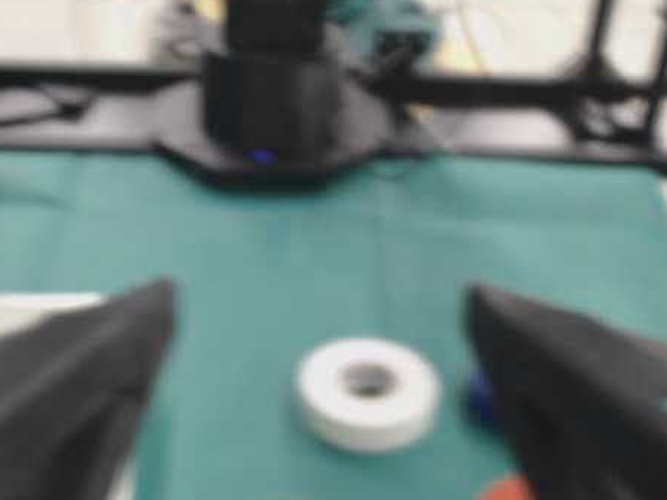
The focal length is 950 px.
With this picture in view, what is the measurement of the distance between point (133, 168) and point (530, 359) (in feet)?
2.274

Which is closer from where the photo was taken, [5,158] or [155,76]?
[5,158]

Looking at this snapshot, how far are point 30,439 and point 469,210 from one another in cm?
67.4

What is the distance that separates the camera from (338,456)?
1.694 feet

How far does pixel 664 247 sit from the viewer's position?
0.731 meters

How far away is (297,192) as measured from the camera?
770 mm

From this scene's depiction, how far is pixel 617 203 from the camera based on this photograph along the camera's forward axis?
78.7 centimetres

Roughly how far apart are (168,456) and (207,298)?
0.495ft

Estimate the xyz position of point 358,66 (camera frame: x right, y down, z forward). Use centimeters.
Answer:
(2.4, -18.2, 94.3)

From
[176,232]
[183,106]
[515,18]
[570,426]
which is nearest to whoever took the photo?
[570,426]

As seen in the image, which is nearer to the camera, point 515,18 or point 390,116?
point 390,116

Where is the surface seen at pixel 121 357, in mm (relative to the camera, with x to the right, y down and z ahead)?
(-31, 16, 137)

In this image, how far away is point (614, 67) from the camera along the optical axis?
996 millimetres

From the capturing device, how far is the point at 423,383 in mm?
540

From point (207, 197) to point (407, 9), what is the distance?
148.0 cm

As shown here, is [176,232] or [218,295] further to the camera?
[176,232]

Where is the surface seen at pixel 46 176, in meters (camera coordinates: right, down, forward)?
(-0.234, -0.060, 0.766)

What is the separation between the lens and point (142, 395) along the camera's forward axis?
146 mm

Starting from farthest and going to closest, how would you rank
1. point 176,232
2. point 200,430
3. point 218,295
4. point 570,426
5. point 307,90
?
point 307,90 > point 176,232 > point 218,295 > point 200,430 > point 570,426

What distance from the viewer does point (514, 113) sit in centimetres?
92.5

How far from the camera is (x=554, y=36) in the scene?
3.103 metres

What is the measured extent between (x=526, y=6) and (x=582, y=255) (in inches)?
111.30

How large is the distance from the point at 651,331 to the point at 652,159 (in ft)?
0.837
